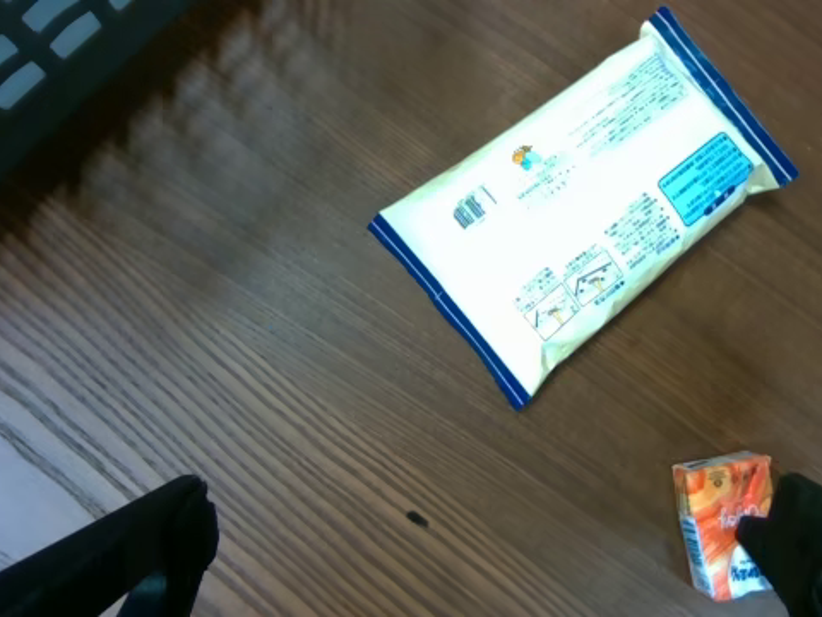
1. The packet near (x=538, y=233): how long? Tell me briefly.
It's 23.1 centimetres long.
2. Before I do anything, I need to know how wide the packet near (x=538, y=233) is. Tell me briefly.
roughly 12.2 centimetres
3. what is distance of the packet near (x=538, y=233) to the camera
Tell me briefly.
32.6 centimetres or so.
